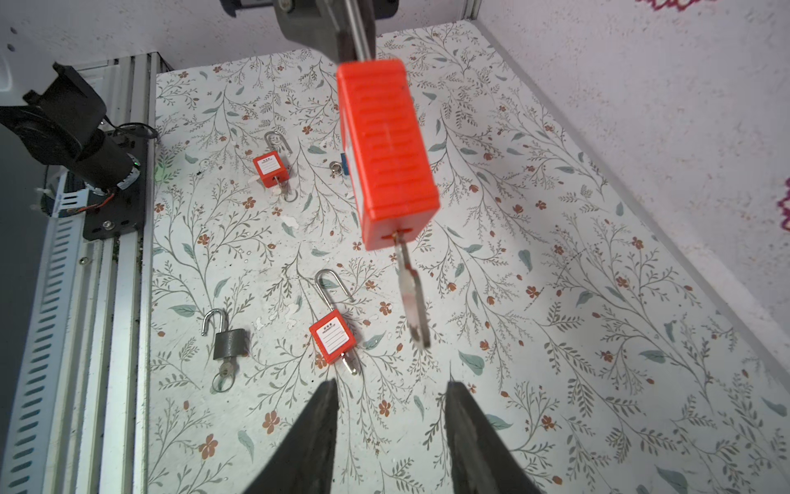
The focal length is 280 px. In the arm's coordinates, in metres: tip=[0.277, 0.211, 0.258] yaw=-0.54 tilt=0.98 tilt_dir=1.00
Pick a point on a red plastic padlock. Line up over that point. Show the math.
Red plastic padlock: at (386, 150)
Where the gripper would land: (378, 402)
Gap right in the picture ≈ -0.004 m
Gap up in the picture ≈ 0.053 m
Picture right, in the arm's axes = (cos(yaw), sin(yaw)) = (cos(-0.54), sin(-0.54)) = (0.858, -0.514)
Picture up, in the arm's axes = (-sin(yaw), cos(yaw)) = (0.514, 0.858)
Move = gap right · picture right + gap up · picture up = -0.004 · (0.858, -0.514) + 0.053 · (0.514, 0.858) = (0.024, 0.048) m
Target = tip + move = (0.277, 0.211) + (0.024, 0.048) = (0.301, 0.259) m
Length of the move = √(0.024² + 0.048²) = 0.054 m
Lined up before moving (within 0.02 m)? 0.054 ≥ 0.02, so no
